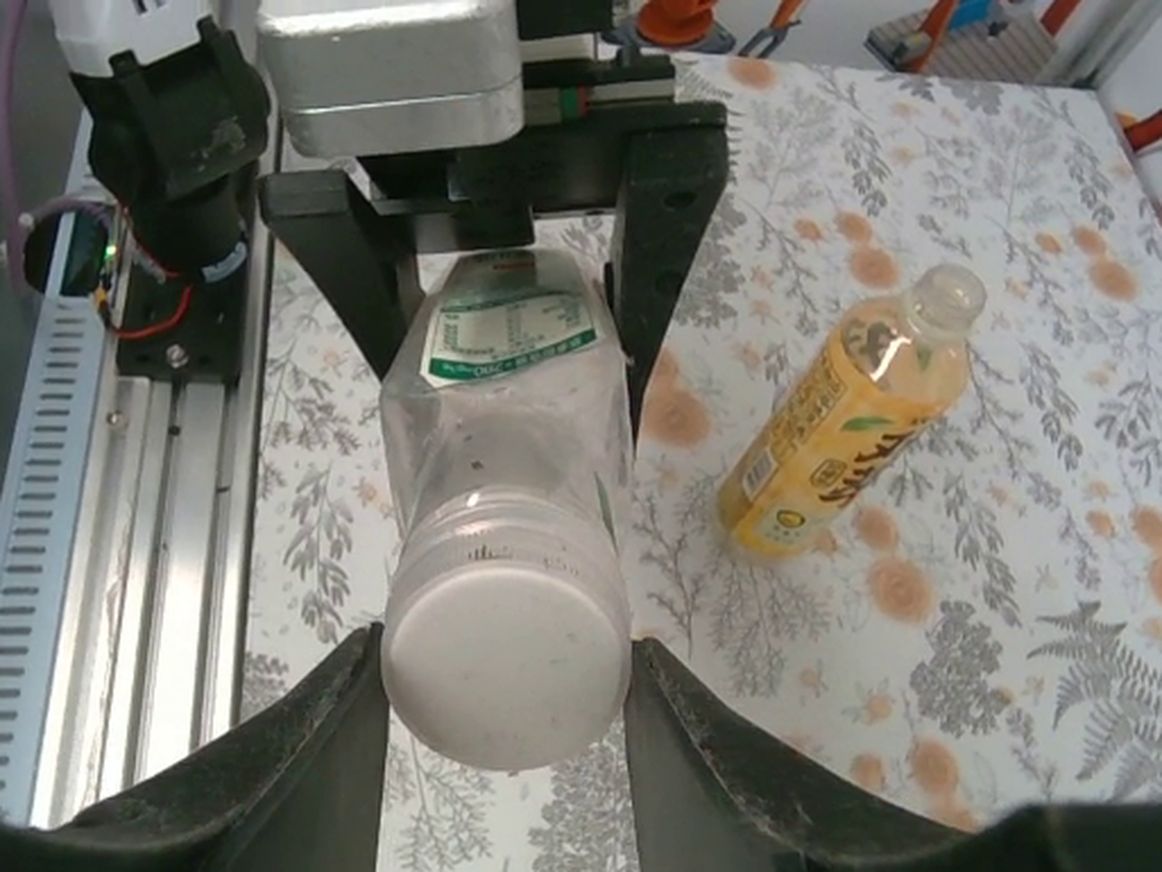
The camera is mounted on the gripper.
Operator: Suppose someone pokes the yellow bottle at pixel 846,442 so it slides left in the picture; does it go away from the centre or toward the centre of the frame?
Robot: Toward the centre
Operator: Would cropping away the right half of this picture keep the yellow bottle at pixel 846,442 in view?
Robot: No
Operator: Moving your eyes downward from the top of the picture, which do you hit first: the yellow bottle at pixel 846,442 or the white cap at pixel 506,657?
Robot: The yellow bottle
